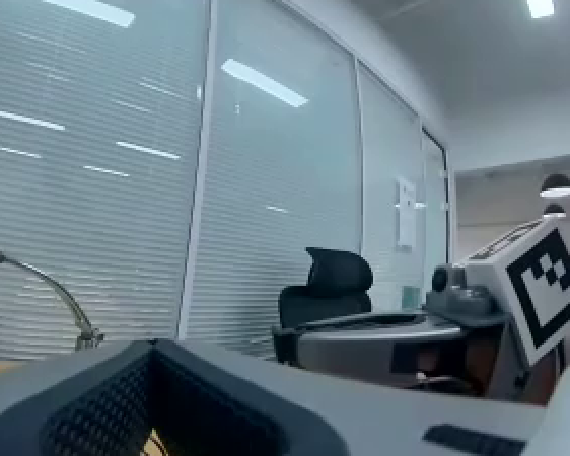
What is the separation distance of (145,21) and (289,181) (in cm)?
85.8

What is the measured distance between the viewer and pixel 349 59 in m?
1.89

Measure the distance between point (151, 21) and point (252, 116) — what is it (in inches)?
21.12

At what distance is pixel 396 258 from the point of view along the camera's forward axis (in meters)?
2.19

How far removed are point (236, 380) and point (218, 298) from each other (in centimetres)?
101.9

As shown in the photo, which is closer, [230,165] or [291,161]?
[230,165]

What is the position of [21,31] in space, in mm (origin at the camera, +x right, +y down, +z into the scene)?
(-689, -572, 530)

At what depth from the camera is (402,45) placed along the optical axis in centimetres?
277.1

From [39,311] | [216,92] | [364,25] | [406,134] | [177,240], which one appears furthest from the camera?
[406,134]

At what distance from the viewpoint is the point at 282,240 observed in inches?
51.50

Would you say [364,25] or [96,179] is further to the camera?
[364,25]

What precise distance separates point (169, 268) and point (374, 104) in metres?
1.78

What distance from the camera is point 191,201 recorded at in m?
0.98

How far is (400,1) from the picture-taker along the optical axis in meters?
2.57

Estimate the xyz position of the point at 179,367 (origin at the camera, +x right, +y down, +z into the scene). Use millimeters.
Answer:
(-30, 46, 91)

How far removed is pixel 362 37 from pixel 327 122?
1.03 meters

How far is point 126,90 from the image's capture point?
79.7cm

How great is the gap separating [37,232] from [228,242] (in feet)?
2.10

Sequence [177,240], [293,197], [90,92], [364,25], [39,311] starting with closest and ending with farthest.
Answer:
[39,311] < [90,92] < [177,240] < [293,197] < [364,25]

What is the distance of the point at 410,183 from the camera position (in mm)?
2472

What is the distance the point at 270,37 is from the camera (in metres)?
1.32

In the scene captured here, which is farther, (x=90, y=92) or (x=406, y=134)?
(x=406, y=134)

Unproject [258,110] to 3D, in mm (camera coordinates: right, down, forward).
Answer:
(-86, -478, 1225)
